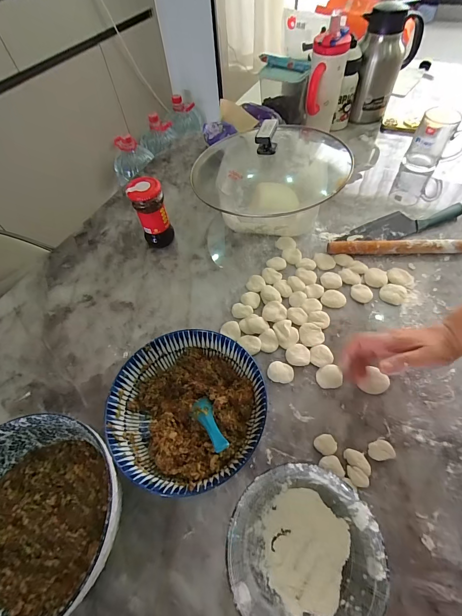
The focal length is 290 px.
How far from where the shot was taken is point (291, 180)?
643 mm

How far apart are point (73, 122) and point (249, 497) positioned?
202.1cm

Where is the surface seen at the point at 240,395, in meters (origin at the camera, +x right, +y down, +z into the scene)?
(0.013, 0.119, 0.399)

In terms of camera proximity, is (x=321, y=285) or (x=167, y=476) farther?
(x=321, y=285)

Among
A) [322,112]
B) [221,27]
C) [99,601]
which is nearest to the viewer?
[99,601]

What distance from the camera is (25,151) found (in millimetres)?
1702

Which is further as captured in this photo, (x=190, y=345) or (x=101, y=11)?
(x=101, y=11)

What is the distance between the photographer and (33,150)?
1.711 m

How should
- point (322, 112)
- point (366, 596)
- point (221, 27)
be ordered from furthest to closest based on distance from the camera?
point (221, 27) > point (322, 112) > point (366, 596)

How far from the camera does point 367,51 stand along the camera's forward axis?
841 mm

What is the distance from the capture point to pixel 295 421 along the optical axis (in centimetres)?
44.0

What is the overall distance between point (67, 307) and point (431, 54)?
216.7cm

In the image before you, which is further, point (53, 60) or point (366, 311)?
point (53, 60)

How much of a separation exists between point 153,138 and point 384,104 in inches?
53.91

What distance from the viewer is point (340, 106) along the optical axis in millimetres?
865

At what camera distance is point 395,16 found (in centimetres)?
79.5

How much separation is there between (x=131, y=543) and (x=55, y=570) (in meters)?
0.084

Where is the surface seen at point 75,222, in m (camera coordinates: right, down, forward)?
(-1.168, -0.645, 2.205)

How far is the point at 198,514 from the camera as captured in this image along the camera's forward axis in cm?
38.6

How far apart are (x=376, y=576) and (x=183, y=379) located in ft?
0.996

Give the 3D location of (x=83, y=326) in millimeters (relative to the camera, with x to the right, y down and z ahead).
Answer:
(-279, 34, 553)

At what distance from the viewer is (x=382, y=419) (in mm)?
434

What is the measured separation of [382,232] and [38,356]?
2.397ft
